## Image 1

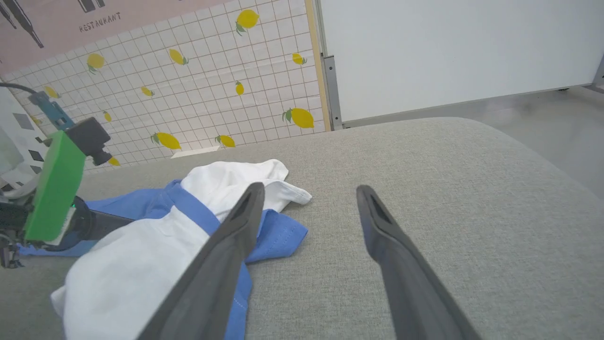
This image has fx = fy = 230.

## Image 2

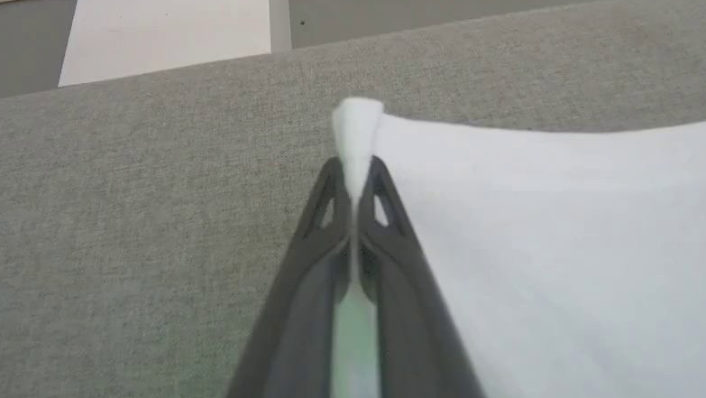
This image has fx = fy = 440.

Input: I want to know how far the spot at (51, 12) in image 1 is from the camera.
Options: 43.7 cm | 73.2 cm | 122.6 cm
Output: 73.2 cm
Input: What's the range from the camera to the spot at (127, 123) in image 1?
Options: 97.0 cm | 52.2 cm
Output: 97.0 cm
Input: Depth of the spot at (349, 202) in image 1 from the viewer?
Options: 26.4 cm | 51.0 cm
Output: 26.4 cm
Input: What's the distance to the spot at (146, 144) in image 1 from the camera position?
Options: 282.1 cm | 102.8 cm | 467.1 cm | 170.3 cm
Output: 102.8 cm
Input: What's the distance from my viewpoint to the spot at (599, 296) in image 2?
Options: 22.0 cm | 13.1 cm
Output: 13.1 cm
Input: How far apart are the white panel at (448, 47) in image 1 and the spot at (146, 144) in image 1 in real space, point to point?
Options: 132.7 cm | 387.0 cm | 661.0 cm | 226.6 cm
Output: 132.7 cm
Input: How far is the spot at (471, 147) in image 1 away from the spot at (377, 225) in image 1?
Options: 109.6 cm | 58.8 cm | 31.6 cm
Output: 31.6 cm
